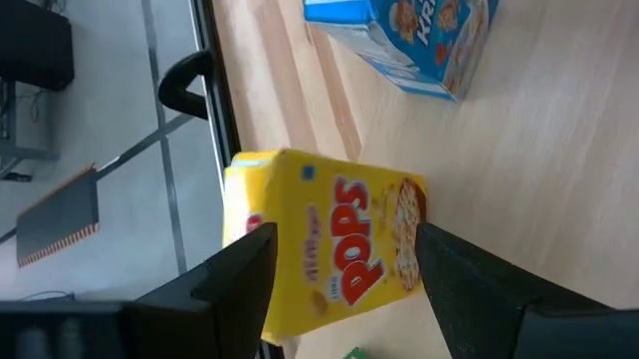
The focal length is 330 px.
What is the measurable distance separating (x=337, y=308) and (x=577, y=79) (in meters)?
0.184

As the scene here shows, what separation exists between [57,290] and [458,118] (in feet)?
10.885

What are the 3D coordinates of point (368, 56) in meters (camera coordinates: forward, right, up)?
(0.166, 0.025, 0.063)

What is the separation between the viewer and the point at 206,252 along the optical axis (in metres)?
1.658

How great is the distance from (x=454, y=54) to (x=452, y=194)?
0.087 metres

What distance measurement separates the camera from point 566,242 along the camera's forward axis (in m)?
0.180

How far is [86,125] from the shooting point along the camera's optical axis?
98.61 inches

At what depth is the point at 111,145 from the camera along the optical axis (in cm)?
228.3

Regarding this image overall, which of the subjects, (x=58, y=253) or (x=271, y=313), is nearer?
(x=271, y=313)

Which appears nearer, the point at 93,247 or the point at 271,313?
the point at 271,313

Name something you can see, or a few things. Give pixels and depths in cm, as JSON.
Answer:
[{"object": "blue box", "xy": [415, 34], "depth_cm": 14.5}, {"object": "yellow box", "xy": [335, 251], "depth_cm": 14.6}]

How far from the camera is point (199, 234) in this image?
169.7 cm

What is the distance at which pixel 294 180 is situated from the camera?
0.423 ft

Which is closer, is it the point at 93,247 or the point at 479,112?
the point at 479,112

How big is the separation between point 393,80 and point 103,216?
2.581 m

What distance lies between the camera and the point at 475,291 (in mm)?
73

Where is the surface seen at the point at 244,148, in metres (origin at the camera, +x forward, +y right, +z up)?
(0.377, -0.086, 0.035)

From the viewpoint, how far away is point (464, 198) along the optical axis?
209mm
